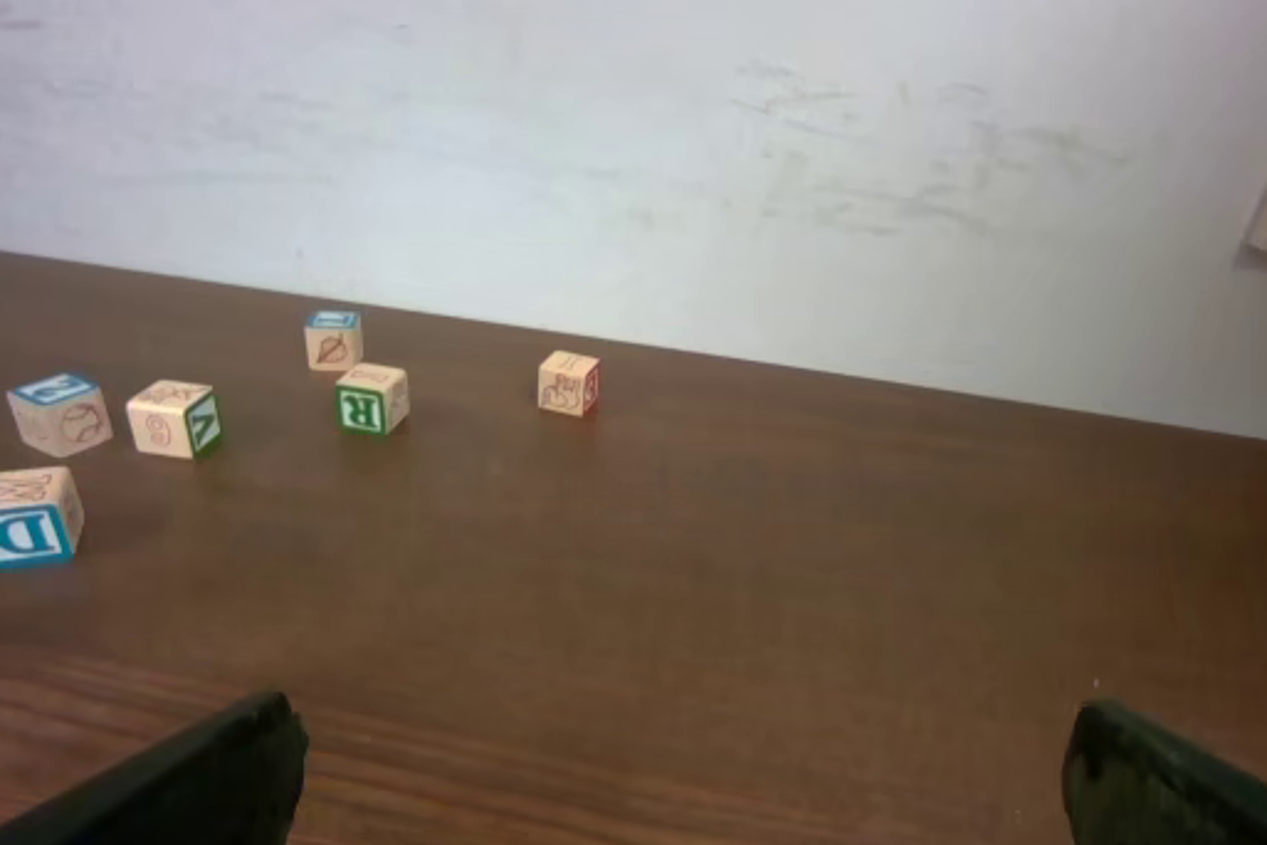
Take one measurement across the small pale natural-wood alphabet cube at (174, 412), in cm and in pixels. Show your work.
Real span ≈ 3.9 cm
Opposite edges: (174, 381), (174, 455)
Span in pixels = 455 − 381 = 74 px
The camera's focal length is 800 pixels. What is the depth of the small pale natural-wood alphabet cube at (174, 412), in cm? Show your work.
Depth = focal length × real span / span in pixels = 800 × 3.9 / 74 = 42.2 cm
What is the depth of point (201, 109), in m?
0.58
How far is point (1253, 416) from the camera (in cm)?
61.7
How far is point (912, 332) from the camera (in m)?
0.61
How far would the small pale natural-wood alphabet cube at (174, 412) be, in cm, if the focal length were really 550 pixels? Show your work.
Depth = focal length × real span / span in pixels = 550 × 3.9 / 74 = 29.0 cm
